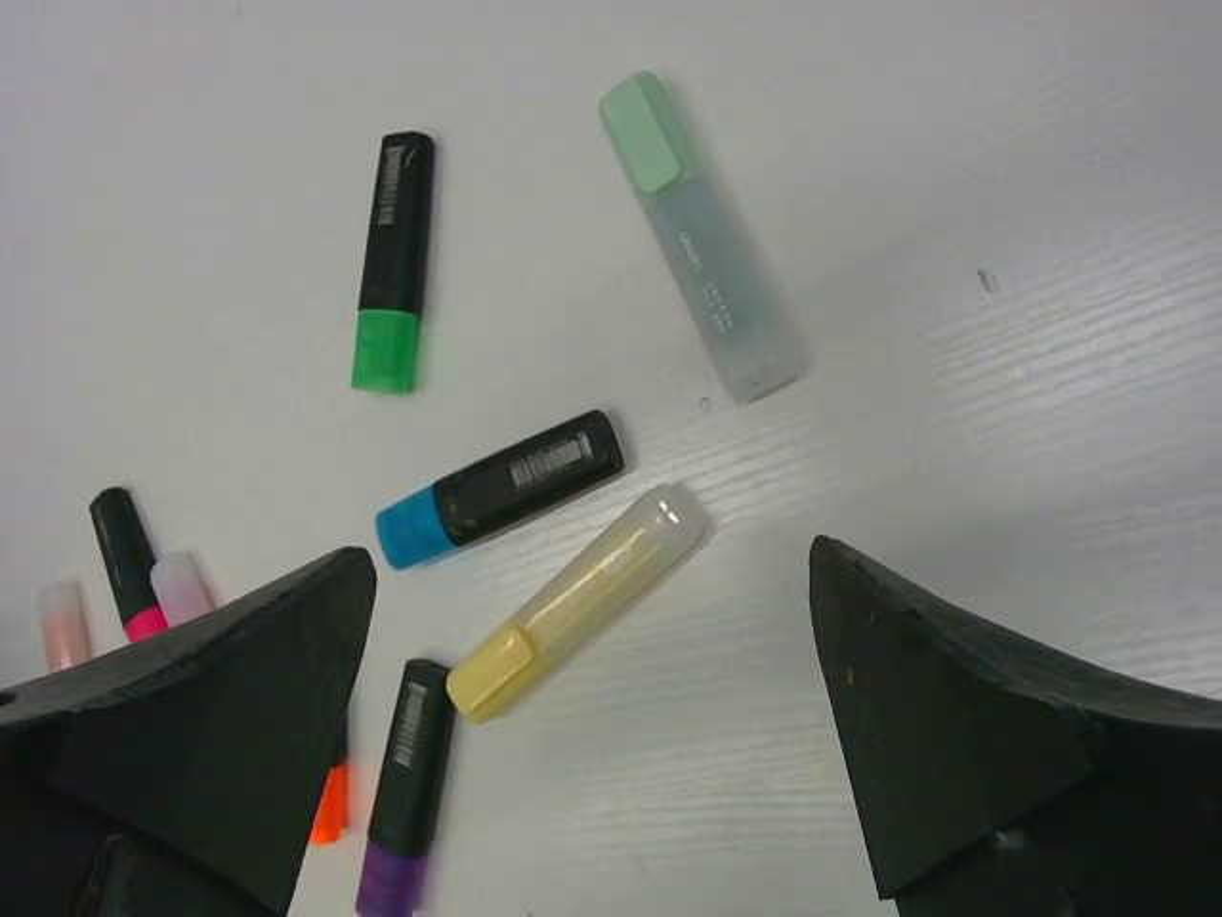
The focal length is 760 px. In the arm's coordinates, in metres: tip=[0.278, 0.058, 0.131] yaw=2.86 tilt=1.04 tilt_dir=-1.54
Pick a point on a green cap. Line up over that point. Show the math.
Green cap: at (652, 142)
Where the gripper would land: (755, 548)
Error right in the picture ≈ -0.024 m
Error up in the picture ≈ 0.133 m
Picture right, in the arm's axes = (cos(yaw), sin(yaw)) = (cos(2.86), sin(2.86)) = (-0.961, 0.278)
Picture up, in the arm's axes = (-sin(yaw), cos(yaw)) = (-0.278, -0.961)
Move = error right * picture right + error up * picture up = -0.024 * (-0.961, 0.278) + 0.133 * (-0.278, -0.961) = (-0.014, -0.134) m
Goal = tip + move = (0.278, 0.058) + (-0.014, -0.134) = (0.264, -0.076) m
Distance to move = sqrt((-0.014)^2 + (-0.134)^2) = 0.135 m
Already lined up (within 0.02 m)? 0.135 >= 0.02, so no
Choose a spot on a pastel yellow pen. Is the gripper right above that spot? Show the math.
Pastel yellow pen: at (655, 533)
Where the gripper would land: (755, 548)
Error right in the picture ≈ -0.031 m
Error up in the picture ≈ 0.005 m
Picture right, in the arm's axes = (cos(yaw), sin(yaw)) = (cos(2.86), sin(2.86)) = (-0.961, 0.278)
Picture up, in the arm's axes = (-sin(yaw), cos(yaw)) = (-0.278, -0.961)
Move = error right * picture right + error up * picture up = -0.031 * (-0.961, 0.278) + 0.005 * (-0.278, -0.961) = (0.028, -0.013) m
Goal = tip + move = (0.278, 0.058) + (0.028, -0.013) = (0.306, 0.045) m
Distance to move = sqrt(0.028^2 + (-0.013)^2) = 0.031 m
Lined up (within 0.02 m)? 0.031 >= 0.02, so no
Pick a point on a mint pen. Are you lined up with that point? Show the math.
Mint pen: at (757, 362)
Where the gripper would land: (755, 548)
Error right in the picture ≈ 0.006 m
Error up in the picture ≈ 0.058 m
Picture right, in the arm's axes = (cos(yaw), sin(yaw)) = (cos(2.86), sin(2.86)) = (-0.961, 0.278)
Picture up, in the arm's axes = (-sin(yaw), cos(yaw)) = (-0.278, -0.961)
Move = error right * picture right + error up * picture up = 0.006 * (-0.961, 0.278) + 0.058 * (-0.278, -0.961) = (-0.022, -0.054) m
Goal = tip + move = (0.278, 0.058) + (-0.022, -0.054) = (0.256, 0.004) m
Distance to move = sqrt((-0.022)^2 + (-0.054)^2) = 0.058 m
Lined up (within 0.02 m)? 0.058 >= 0.02, so no
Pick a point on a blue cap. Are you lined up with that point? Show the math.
Blue cap: at (413, 535)
Where the gripper would land: (755, 548)
Error right in the picture ≈ -0.129 m
Error up in the picture ≈ 0.004 m
Picture right, in the arm's axes = (cos(yaw), sin(yaw)) = (cos(2.86), sin(2.86)) = (-0.961, 0.278)
Picture up, in the arm's axes = (-sin(yaw), cos(yaw)) = (-0.278, -0.961)
Move = error right * picture right + error up * picture up = -0.129 * (-0.961, 0.278) + 0.004 * (-0.278, -0.961) = (0.123, -0.040) m
Goal = tip + move = (0.278, 0.058) + (0.123, -0.040) = (0.401, 0.018) m
Distance to move = sqrt(0.123^2 + (-0.040)^2) = 0.129 m
Lined up (within 0.02 m)? 0.129 >= 0.02, so no
